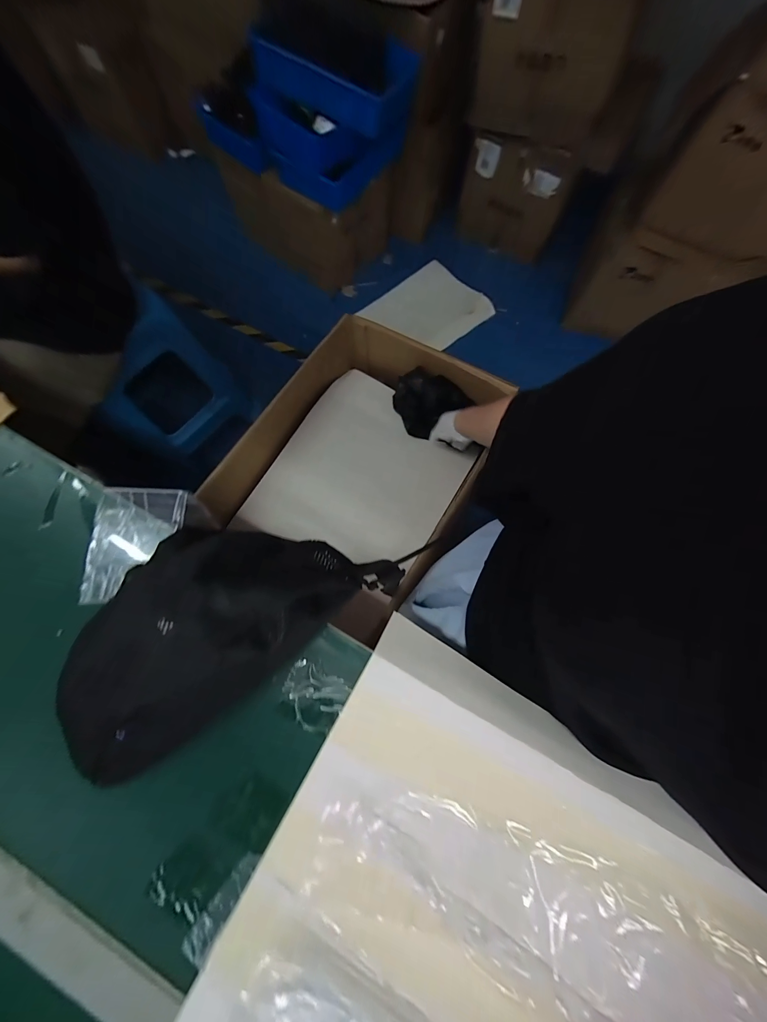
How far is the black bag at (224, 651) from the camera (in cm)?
31.0
